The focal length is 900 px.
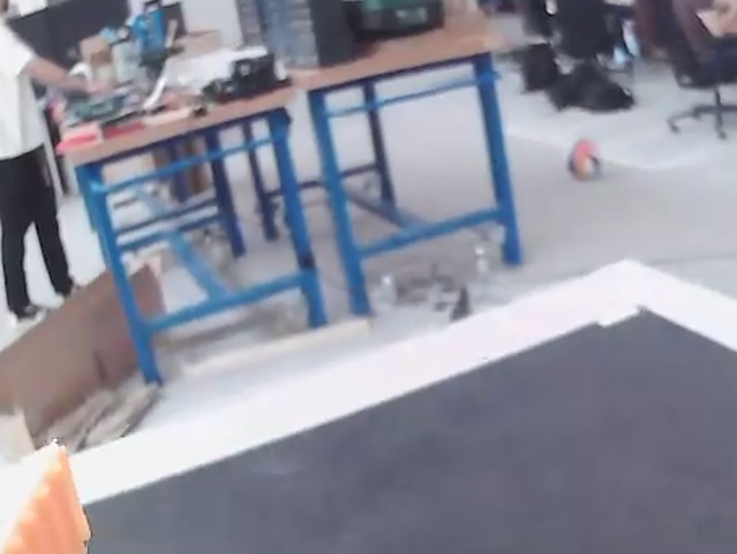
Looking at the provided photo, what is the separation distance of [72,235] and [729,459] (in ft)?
17.64

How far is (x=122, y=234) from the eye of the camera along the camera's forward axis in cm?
467.3

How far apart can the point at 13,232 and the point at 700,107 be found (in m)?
4.66

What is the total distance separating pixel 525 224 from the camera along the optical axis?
13.780 ft

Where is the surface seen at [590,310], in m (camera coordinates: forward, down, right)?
(1.179, 0.043, 0.298)

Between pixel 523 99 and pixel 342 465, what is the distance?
7.10 metres

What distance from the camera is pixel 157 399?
115.54 inches

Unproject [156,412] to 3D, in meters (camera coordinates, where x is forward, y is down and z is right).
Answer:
(2.830, 0.435, -0.699)

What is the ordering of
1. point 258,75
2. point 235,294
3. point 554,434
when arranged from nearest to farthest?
point 554,434, point 258,75, point 235,294

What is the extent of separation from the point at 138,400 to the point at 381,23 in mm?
1588

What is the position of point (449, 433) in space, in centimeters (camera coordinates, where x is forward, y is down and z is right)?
(94.3, 16.6, 8.6)

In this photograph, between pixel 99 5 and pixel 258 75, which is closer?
pixel 258 75

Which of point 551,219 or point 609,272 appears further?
point 551,219

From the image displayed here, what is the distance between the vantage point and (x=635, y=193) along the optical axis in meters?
4.42

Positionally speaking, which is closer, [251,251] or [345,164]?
[251,251]

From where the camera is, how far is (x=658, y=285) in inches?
47.67

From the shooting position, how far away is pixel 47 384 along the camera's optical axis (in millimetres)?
2835

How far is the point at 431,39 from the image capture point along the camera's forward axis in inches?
125.95

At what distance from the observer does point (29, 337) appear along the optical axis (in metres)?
2.80

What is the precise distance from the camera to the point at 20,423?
8.610 feet

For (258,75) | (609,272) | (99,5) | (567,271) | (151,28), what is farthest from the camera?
(99,5)

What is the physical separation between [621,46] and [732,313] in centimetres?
666.2

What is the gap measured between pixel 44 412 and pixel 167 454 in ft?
6.54
